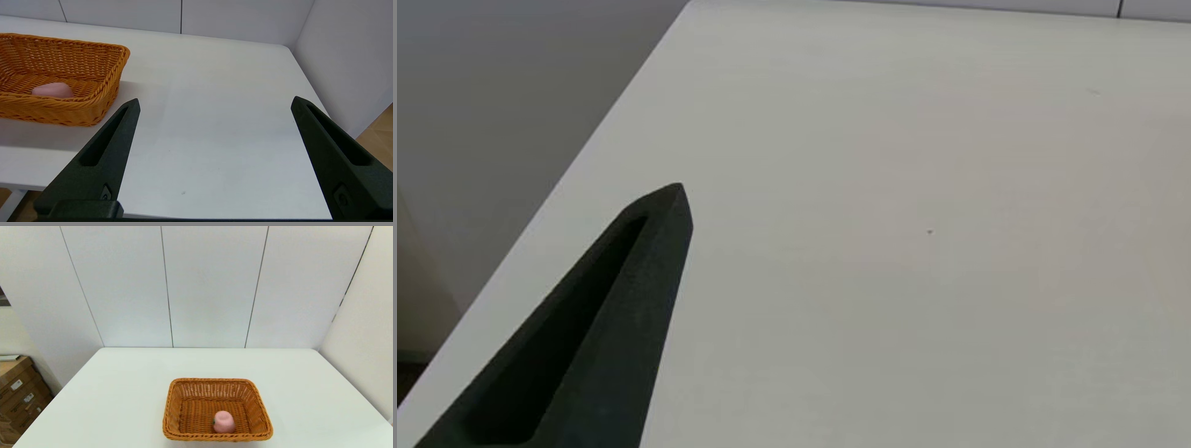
- Am I right that point (598, 99) is closer to the camera than point (422, 384), or not?
- Nope.
- Depth reading at point (1143, 27)?
- Around 66.6 cm.
- Estimate how far point (532, 243) lies from point (1143, 27) in the physical scene.
- Around 55.5 cm.
- Where along the depth axis is point (1088, 8), counting from the camera?
- Around 68.4 cm.
